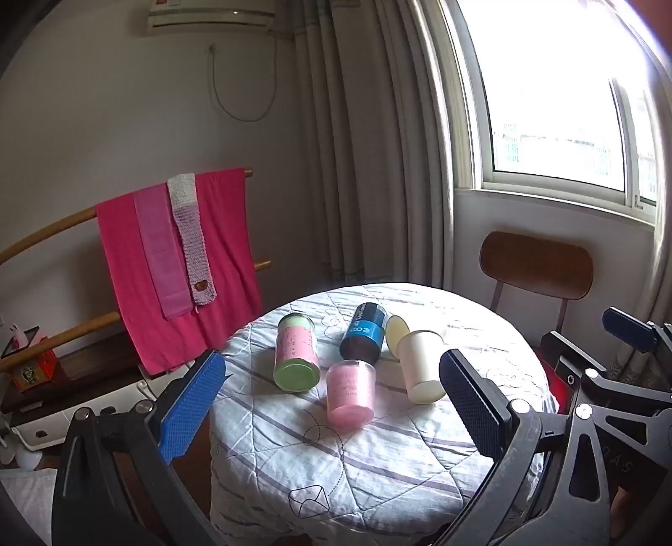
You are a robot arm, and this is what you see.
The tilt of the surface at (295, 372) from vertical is 3°.
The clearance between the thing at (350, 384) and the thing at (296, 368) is 0.03 metres.
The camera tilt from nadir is 69°.
